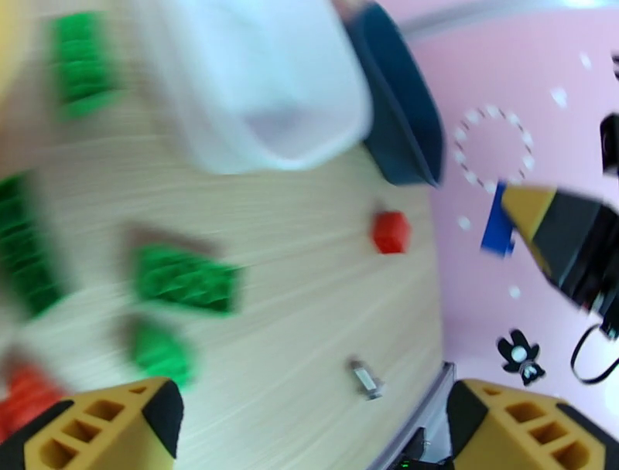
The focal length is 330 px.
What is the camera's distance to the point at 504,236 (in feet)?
0.606

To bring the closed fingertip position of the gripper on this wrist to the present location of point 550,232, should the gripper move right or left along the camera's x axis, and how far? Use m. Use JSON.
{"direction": "right", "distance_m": 0.137}

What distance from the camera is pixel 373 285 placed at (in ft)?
1.181

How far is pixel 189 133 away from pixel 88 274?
0.323ft

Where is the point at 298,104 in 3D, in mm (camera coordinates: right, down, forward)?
(-12, -124, 276)

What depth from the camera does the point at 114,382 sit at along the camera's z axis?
141 millimetres

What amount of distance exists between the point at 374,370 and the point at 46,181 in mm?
360

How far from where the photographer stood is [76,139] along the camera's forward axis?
135 mm

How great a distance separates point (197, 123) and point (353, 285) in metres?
0.227

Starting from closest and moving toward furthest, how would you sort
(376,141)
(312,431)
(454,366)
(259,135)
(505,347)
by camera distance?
(259,135)
(312,431)
(376,141)
(505,347)
(454,366)

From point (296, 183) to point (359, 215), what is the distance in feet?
0.329

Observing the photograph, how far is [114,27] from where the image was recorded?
14.4 centimetres

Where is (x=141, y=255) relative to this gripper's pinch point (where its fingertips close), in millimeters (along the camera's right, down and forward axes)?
(-90, -41, 60)

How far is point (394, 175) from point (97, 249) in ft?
1.093

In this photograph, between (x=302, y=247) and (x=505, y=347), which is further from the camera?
(x=505, y=347)

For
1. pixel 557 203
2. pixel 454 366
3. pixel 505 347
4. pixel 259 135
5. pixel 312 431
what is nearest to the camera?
pixel 557 203

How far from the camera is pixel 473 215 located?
57.6 cm

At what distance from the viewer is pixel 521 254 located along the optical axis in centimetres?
52.4

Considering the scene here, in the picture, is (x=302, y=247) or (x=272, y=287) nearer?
(x=272, y=287)

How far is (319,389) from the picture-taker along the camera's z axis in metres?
0.274

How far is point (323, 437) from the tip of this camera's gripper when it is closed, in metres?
0.230

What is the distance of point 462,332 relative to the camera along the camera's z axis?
61.9 centimetres

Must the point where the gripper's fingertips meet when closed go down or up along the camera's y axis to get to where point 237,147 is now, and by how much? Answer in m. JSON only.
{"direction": "up", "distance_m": 0.095}

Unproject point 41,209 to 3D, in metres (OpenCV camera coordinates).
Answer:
(-0.138, -0.016, 0.119)

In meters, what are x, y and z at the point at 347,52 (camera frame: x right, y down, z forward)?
(0.030, -0.160, 0.239)

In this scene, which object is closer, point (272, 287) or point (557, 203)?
point (557, 203)

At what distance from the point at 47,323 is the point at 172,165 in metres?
0.122
